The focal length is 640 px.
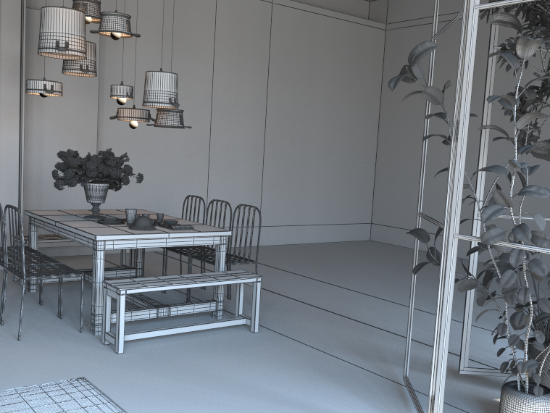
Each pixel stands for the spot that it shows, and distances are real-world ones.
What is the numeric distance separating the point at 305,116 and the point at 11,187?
492cm

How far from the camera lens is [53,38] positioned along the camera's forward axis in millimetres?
5548

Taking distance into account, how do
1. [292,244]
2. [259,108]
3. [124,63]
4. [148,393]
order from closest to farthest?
1. [148,393]
2. [124,63]
3. [259,108]
4. [292,244]

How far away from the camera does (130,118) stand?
253 inches

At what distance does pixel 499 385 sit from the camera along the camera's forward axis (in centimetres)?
435

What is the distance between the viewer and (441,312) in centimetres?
332

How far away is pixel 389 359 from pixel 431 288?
3.02 m

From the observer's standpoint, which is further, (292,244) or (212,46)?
(292,244)

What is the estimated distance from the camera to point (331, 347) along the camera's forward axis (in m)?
5.02

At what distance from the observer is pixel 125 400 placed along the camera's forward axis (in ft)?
12.3

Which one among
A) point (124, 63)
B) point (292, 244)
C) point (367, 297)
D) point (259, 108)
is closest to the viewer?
point (367, 297)

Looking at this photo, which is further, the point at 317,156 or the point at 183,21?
the point at 317,156

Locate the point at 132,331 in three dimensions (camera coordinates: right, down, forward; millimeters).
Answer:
(-1141, 1005, 5156)

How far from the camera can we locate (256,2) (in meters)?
9.75

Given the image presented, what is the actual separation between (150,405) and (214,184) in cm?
610

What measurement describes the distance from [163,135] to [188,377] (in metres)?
5.38

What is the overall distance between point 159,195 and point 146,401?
555cm

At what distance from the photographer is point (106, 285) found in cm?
473

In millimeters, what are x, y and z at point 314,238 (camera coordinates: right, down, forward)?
(667, 538, 10927)

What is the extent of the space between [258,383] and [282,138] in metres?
6.55

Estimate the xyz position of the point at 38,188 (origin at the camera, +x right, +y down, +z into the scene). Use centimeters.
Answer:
(-289, -21, 790)

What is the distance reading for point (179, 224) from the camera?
5.52 metres

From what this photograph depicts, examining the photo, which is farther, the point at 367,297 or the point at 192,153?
the point at 192,153
